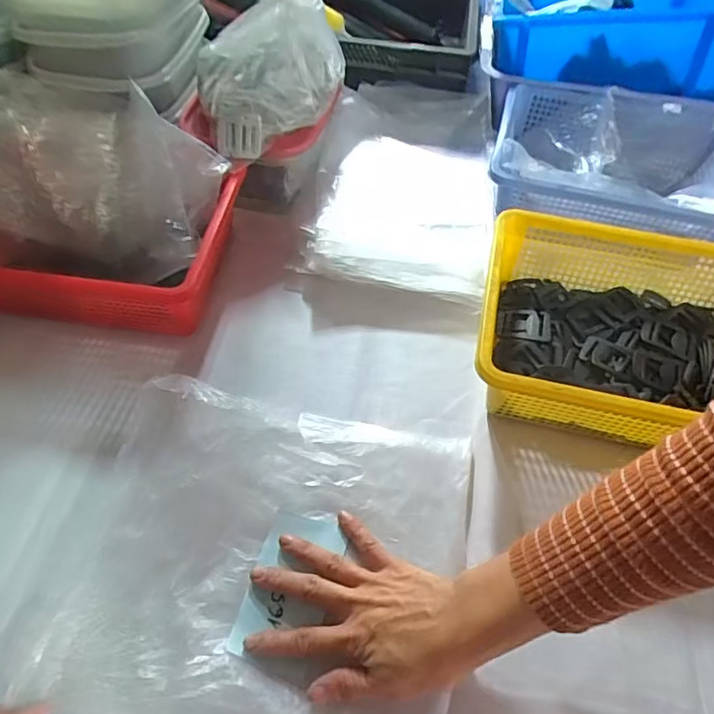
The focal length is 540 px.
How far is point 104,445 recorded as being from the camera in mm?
465

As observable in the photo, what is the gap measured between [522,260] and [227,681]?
1.501 ft

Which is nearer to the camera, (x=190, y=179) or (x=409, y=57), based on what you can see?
(x=190, y=179)

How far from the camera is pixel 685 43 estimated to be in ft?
2.116

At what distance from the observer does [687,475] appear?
0.920 feet

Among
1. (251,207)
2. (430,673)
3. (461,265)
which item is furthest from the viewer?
(251,207)

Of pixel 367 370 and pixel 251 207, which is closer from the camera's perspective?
pixel 367 370

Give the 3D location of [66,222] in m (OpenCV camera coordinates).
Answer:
(-0.279, -0.129, 0.519)

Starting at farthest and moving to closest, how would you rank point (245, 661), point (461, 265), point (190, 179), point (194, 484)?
point (461, 265) → point (190, 179) → point (194, 484) → point (245, 661)

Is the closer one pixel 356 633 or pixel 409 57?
pixel 356 633

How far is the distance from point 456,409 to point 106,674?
0.334 metres

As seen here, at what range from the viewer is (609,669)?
0.377 meters

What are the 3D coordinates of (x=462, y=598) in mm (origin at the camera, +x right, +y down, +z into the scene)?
(66, 152, 341)

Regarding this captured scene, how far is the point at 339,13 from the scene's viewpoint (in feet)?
2.421

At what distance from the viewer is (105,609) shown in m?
0.377

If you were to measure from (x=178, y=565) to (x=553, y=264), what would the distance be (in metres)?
0.450

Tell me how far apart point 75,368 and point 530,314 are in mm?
439

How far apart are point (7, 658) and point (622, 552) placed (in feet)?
1.311

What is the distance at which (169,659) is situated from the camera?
0.363 meters

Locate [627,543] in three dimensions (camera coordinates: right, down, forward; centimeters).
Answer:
(14.5, 10.0, 29.1)

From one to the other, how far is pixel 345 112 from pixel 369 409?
0.406 metres

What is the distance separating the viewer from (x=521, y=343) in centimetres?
50.8

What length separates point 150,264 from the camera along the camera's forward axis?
56.3 cm
